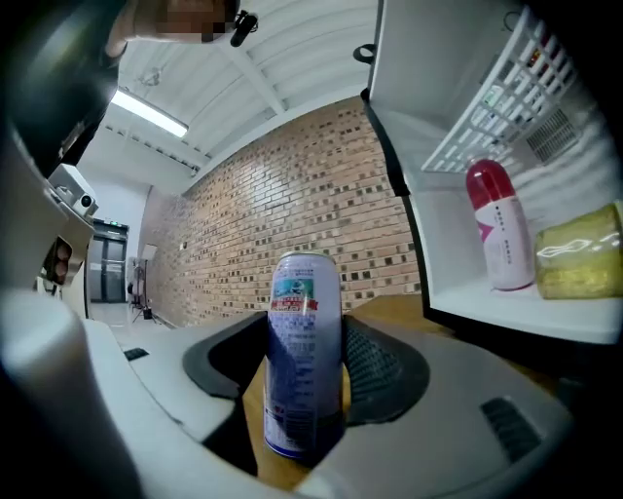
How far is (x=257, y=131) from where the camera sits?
1.53 m

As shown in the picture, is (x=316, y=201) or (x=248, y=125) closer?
(x=316, y=201)

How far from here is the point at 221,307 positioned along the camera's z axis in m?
1.39

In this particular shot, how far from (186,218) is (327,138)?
2.38m

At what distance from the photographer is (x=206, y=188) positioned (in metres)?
1.78

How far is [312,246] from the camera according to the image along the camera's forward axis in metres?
1.05

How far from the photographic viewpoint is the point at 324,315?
8.5cm

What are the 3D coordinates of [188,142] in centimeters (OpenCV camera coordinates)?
(-190.9, -161.4, 161.7)

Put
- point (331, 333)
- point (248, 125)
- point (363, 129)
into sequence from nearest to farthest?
point (331, 333)
point (363, 129)
point (248, 125)

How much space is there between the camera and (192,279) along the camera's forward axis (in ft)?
5.59

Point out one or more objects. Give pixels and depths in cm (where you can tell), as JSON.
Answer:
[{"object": "can", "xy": [304, 362], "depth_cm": 7.1}, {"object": "yellow pack", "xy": [579, 256]}, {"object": "pink-capped bottle", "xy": [498, 225]}]

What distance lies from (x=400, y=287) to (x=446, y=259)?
0.74 metres

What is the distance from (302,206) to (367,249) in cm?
59.4

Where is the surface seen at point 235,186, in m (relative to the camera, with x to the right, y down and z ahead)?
(-0.855, -0.673, 1.507)

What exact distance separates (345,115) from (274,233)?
1.29 meters

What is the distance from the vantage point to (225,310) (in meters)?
1.36

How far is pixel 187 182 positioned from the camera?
82.64 inches

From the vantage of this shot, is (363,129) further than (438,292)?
Yes
